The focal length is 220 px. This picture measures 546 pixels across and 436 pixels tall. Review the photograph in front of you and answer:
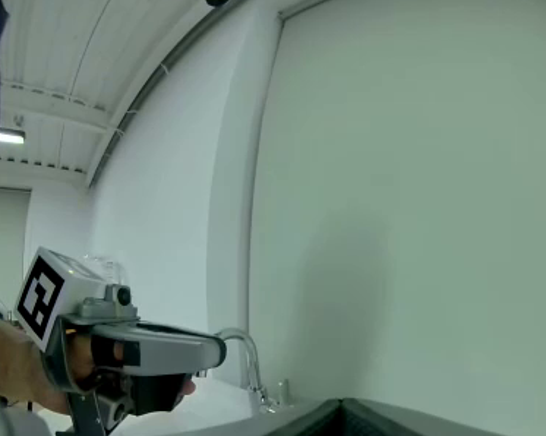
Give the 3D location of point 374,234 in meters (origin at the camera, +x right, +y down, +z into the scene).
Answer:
(0.246, 0.034, 0.511)

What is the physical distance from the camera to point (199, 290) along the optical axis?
68.1 centimetres

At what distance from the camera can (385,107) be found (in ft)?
1.912

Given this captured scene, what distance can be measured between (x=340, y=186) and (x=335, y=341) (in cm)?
43.0

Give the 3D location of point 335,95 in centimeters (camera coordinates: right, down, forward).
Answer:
(18.1, -41.3, 71.1)

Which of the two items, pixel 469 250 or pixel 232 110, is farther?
pixel 232 110

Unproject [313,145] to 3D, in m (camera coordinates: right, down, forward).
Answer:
(0.119, -0.231, 0.710)

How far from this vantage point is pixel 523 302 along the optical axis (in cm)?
24.2

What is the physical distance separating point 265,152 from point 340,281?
54.2 cm

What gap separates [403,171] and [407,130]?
4.85 inches

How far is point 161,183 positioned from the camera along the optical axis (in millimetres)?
1055

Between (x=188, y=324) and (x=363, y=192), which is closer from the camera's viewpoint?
(x=363, y=192)

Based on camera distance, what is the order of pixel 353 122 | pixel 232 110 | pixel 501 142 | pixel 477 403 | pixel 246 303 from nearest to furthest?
1. pixel 477 403
2. pixel 501 142
3. pixel 353 122
4. pixel 246 303
5. pixel 232 110

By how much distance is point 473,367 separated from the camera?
0.268 metres

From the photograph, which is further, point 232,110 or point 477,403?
point 232,110

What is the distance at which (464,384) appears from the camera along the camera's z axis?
267 millimetres

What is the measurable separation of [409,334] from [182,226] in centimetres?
80.0

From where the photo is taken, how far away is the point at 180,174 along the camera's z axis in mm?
921

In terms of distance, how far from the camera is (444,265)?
38.2 cm

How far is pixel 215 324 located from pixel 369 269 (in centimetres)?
48.8

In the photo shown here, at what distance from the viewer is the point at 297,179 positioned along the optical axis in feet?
2.349

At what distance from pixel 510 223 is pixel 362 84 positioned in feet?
1.958

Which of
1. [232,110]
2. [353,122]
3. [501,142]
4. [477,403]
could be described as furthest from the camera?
[232,110]
